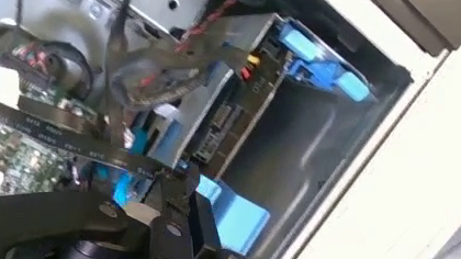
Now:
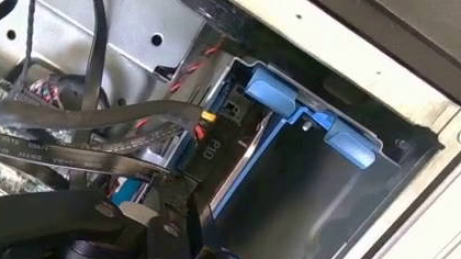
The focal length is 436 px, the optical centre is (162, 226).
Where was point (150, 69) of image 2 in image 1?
[166, 30]
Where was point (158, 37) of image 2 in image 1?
[174, 2]
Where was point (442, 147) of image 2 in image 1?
[413, 81]
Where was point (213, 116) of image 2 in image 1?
[257, 60]
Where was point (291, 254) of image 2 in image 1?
[286, 181]
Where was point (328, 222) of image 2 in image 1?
[316, 151]
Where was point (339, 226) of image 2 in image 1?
[330, 151]
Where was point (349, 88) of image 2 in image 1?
[353, 39]
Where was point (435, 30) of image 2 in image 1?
out of view
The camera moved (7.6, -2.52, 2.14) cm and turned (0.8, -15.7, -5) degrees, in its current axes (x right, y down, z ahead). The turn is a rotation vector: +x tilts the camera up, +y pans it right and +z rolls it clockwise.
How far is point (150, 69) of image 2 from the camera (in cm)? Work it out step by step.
Same point in image 1: (166, 30)
Lens distortion: small
With the camera's turn undone = (166, 30) rotated by (-0.8, 15.7, 5) degrees = (306, 35)
Parallax in x = 306 - 150 = 156 px
Pixels from centre = 306 - 162 = 144 px
Depth = (focal length * move right - pixels from centre * move ahead) / parallax = (436 * 7.6 - 144 * 2.14) / 156 = (3313.6 - 308.16) / 156 = 3005.44 / 156 = 19.3 cm
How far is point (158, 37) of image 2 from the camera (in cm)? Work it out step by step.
Same point in image 1: (174, 2)
Lens distortion: small
With the camera's turn undone = (174, 2) rotated by (-0.8, 15.7, 5) degrees = (318, 5)
Parallax in x = 318 - 158 = 160 px
Pixels from centre = 318 - 162 = 156 px
Depth = (focal length * move right - pixels from centre * move ahead) / parallax = (436 * 7.6 - 156 * 2.14) / 160 = (3313.6 - 333.84) / 160 = 2979.76 / 160 = 18.6 cm
